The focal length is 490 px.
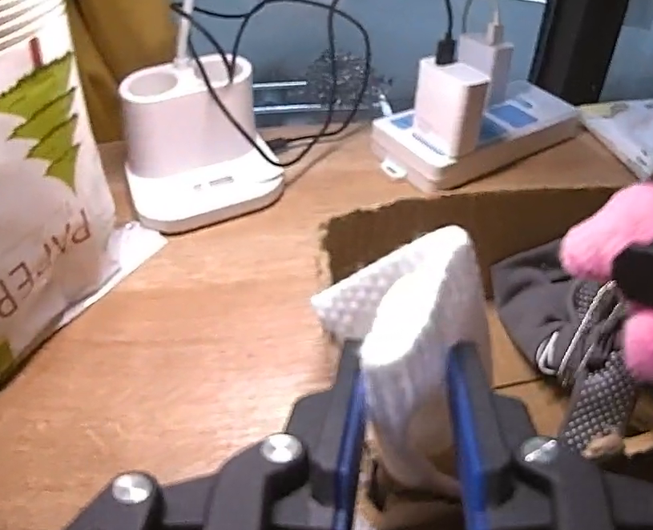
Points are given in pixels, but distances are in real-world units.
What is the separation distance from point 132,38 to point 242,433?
0.26 meters

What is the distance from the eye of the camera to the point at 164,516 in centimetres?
7.1

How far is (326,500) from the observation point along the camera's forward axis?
0.249 feet

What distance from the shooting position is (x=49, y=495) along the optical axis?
17.5 centimetres

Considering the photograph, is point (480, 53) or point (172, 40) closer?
point (172, 40)

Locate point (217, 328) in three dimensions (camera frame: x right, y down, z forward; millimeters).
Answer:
(-56, 33, 248)

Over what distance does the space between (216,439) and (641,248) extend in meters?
0.18

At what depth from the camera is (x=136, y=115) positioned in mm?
284

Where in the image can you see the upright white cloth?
(423, 327)

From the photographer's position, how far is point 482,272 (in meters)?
0.24

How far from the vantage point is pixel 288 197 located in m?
0.33

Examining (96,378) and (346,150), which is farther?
(346,150)

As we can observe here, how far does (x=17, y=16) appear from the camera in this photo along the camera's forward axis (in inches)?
5.98

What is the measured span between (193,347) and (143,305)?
42mm

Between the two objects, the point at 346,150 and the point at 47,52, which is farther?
the point at 346,150

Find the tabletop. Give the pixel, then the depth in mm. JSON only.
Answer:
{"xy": [215, 327], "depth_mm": 249}

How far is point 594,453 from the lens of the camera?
0.418 ft

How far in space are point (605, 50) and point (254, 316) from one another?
48.3cm

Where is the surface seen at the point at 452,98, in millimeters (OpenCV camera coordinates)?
(78, -107, 293)
